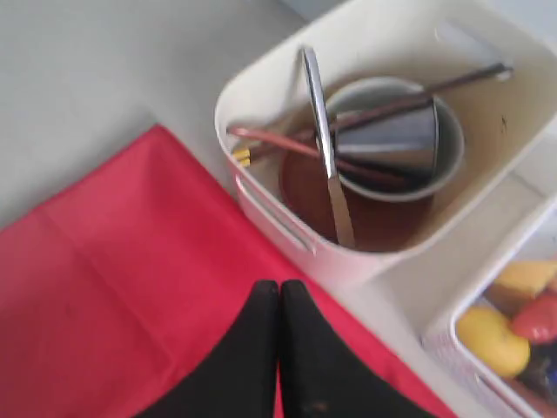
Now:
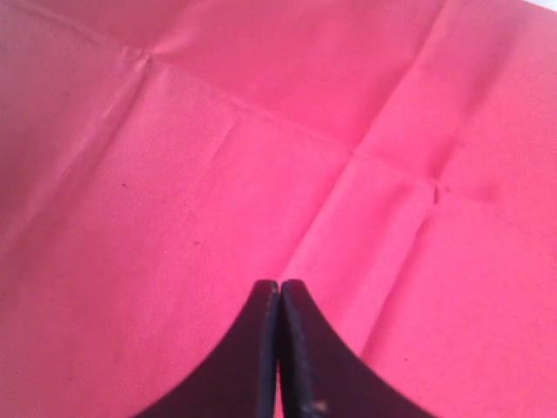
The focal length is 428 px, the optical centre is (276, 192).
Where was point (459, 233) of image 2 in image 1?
out of view
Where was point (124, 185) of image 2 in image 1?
out of view
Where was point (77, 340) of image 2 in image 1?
out of view
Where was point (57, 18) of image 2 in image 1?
[127, 311]
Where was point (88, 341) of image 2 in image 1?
out of view
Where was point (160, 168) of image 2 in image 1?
out of view
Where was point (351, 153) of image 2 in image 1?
out of view
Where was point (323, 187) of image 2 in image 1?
out of view
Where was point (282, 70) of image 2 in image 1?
out of view
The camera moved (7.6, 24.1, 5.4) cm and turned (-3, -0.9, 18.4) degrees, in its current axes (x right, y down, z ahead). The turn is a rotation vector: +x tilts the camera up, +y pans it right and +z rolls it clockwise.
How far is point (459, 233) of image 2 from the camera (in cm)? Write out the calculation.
In image 1: out of view, so can't triangulate
Depth ≈ 23.4 cm
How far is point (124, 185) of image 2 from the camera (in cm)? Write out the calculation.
In image 1: out of view, so can't triangulate
Depth ≈ 26.8 cm
